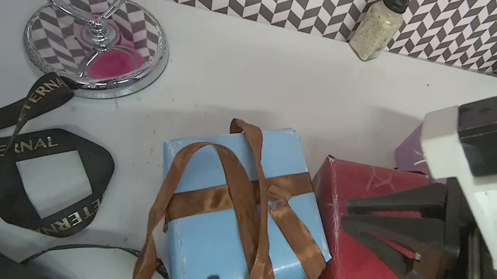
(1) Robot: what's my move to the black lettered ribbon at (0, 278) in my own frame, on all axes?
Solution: Left by 24.1 cm / down by 14.3 cm / forward by 9.8 cm.
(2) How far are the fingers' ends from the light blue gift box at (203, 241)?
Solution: 17.5 cm.
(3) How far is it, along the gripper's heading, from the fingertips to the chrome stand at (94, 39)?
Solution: 30.8 cm.
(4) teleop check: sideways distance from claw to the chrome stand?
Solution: Left by 24.6 cm.
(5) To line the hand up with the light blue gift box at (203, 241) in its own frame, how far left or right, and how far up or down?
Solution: Left by 7.1 cm / down by 11.7 cm.
